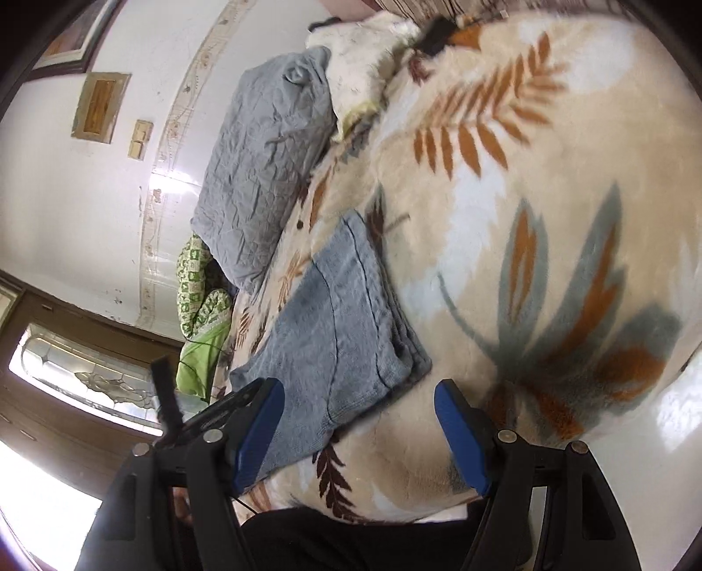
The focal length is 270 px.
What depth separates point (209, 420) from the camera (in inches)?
9.13

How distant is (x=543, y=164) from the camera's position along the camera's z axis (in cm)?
9.4

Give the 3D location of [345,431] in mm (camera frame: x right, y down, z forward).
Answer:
(-8, 89, 184)

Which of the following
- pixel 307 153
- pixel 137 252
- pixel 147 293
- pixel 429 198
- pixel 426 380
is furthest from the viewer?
pixel 147 293

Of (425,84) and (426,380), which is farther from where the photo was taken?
(425,84)

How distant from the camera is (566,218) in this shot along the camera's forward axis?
0.276 feet

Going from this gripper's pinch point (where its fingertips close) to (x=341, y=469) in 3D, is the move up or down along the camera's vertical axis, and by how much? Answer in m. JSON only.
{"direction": "down", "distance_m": 0.085}

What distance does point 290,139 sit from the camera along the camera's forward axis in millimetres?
440

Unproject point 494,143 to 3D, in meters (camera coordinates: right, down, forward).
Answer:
(0.082, -0.099, 0.122)

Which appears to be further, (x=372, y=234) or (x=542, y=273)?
(x=372, y=234)

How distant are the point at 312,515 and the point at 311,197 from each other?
0.495m

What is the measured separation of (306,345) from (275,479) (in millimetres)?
188

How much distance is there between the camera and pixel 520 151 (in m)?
0.106

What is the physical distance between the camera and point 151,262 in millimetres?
1038

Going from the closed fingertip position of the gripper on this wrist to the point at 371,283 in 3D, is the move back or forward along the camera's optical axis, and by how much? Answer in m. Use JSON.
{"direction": "forward", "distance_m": 0.044}

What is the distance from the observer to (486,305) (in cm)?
11.7

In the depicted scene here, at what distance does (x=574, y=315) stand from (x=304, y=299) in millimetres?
237

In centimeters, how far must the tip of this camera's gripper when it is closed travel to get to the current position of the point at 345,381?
4.4

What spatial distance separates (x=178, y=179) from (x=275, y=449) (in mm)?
1078

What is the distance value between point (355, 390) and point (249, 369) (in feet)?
1.124

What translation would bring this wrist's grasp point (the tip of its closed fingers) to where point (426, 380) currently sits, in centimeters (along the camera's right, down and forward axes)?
(3.6, 0.1, 0.9)

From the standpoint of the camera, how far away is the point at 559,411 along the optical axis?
80 millimetres

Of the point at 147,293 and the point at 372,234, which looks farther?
the point at 147,293

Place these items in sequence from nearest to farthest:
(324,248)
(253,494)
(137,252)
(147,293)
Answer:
(324,248)
(253,494)
(137,252)
(147,293)

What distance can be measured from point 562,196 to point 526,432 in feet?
0.341

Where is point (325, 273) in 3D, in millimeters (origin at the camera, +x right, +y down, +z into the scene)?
(-27, -33, 242)

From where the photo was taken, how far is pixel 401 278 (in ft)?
0.569
